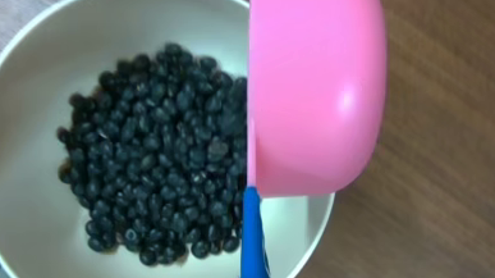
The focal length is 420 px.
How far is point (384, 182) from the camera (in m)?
0.31
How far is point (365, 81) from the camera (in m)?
0.11
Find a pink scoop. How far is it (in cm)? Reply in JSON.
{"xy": [317, 69], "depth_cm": 11.3}
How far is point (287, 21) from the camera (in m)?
0.11
